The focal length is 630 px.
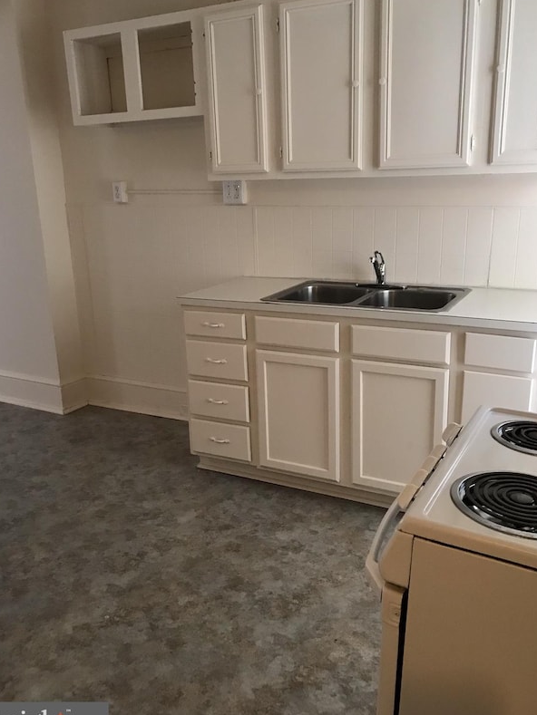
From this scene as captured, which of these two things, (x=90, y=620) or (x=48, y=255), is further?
(x=48, y=255)

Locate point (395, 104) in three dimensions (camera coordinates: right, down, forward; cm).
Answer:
(52, -104, 257)

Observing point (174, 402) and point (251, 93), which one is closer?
point (251, 93)

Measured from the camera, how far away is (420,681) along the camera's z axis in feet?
3.49

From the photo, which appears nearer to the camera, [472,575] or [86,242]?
[472,575]

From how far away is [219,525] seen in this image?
273cm

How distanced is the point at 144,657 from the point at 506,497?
1391 millimetres

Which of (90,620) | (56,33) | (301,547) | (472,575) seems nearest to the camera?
(472,575)

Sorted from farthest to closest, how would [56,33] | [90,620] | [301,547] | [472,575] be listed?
[56,33] → [301,547] → [90,620] → [472,575]

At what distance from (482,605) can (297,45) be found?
245 centimetres

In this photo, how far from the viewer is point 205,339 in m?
3.00

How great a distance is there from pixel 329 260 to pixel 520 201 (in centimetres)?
95

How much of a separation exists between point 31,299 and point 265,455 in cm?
206

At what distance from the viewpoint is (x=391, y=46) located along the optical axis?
8.26 ft

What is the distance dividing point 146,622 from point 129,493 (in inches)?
38.7

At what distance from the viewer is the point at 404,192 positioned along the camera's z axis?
117 inches

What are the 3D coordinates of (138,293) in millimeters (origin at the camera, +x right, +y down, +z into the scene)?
(-820, -406, 3959)

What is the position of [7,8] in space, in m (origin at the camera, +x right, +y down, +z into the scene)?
(-1.49, -2.00, 3.60)

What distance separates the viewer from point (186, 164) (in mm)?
3549

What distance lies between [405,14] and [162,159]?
64.9 inches

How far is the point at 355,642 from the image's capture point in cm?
200

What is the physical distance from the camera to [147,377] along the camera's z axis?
13.4 feet

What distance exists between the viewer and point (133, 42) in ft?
10.4
